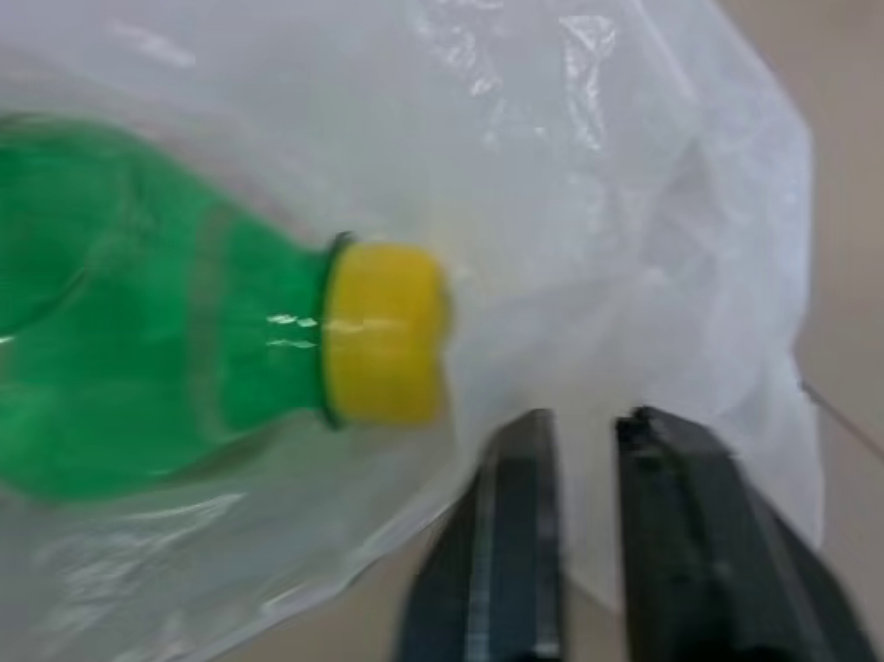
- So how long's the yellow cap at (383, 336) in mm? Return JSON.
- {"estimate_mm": 29}
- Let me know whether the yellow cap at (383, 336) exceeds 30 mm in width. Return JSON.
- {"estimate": false}
